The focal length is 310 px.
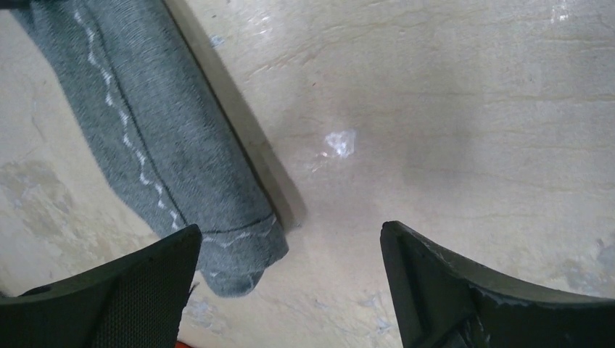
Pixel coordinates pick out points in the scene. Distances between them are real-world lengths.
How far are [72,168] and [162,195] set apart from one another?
12.1cm

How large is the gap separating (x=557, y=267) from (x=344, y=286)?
0.128 meters

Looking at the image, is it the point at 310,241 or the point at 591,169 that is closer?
the point at 591,169

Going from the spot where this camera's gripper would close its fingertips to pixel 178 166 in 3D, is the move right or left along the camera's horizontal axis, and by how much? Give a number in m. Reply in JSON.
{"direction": "left", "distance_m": 0.061}

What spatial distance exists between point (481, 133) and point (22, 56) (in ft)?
0.907

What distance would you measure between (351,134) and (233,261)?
9.6 cm

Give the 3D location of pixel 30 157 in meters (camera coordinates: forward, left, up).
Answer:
(0.238, 0.218, 0.015)

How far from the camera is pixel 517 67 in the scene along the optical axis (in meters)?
0.135

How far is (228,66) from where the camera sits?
0.167 metres

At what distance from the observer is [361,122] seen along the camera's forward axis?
0.164m

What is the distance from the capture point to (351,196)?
7.32 inches

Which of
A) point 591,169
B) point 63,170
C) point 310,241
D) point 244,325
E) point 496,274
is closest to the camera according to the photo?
point 496,274

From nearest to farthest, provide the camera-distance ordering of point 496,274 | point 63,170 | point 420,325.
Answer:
point 496,274 → point 420,325 → point 63,170

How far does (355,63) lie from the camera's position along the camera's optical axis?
0.495 ft

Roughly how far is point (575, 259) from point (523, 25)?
0.426 feet

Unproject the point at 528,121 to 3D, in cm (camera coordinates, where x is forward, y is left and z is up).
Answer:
(14.4, -10.1, 2.6)

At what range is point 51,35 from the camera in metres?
0.156

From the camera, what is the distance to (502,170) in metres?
0.158

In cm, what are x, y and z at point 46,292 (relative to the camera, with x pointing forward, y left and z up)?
(7.3, 6.3, -2.7)

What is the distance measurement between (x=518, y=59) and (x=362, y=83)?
6.8cm

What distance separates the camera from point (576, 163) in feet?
0.484

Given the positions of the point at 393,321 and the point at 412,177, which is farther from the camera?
the point at 393,321

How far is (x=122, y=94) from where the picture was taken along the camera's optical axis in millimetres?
154

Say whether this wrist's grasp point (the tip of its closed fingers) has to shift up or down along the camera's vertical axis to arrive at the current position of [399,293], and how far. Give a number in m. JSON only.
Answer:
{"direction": "down", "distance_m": 0.028}

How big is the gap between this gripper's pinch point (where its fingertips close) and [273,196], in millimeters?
55

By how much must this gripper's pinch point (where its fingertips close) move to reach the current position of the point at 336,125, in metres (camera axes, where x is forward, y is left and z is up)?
(0.020, -0.021, 0.052)

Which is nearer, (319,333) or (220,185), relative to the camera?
(220,185)
